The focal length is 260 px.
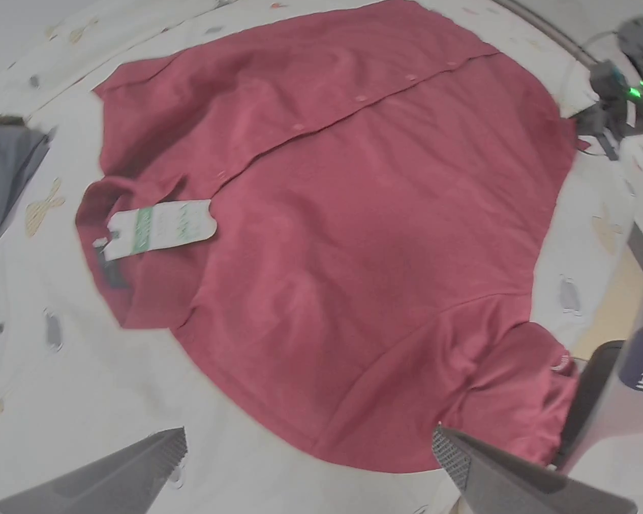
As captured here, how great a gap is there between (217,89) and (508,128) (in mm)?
357

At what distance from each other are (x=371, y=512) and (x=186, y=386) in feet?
0.587

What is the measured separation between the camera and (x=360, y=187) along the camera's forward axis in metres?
0.245

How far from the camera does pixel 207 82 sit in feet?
0.862

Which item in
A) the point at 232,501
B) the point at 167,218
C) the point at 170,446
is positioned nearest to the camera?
the point at 170,446

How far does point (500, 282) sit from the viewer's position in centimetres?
20.7

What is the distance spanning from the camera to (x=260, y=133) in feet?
0.859

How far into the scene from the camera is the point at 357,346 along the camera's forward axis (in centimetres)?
18.7

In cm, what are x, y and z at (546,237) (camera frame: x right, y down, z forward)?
(24.6, -3.0, 24.1)

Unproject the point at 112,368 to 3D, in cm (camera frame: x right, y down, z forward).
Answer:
(-18.4, 9.2, 17.6)

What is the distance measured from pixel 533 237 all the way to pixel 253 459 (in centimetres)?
32.2

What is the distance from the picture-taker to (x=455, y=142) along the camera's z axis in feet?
0.897

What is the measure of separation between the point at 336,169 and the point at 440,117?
158mm

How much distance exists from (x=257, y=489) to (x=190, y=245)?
0.206 meters

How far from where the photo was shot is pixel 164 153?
26.3cm

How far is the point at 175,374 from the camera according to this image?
0.179 meters

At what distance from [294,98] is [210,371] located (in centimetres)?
30.3

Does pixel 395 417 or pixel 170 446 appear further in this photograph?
pixel 395 417

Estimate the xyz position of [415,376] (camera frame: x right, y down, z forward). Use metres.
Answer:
(0.072, 0.087, 0.179)

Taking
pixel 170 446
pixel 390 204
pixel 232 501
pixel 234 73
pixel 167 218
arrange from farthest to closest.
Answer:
1. pixel 234 73
2. pixel 390 204
3. pixel 167 218
4. pixel 232 501
5. pixel 170 446

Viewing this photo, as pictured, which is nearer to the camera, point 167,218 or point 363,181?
point 167,218

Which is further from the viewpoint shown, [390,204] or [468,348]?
[390,204]

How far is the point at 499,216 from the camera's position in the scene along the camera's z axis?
23.5 centimetres
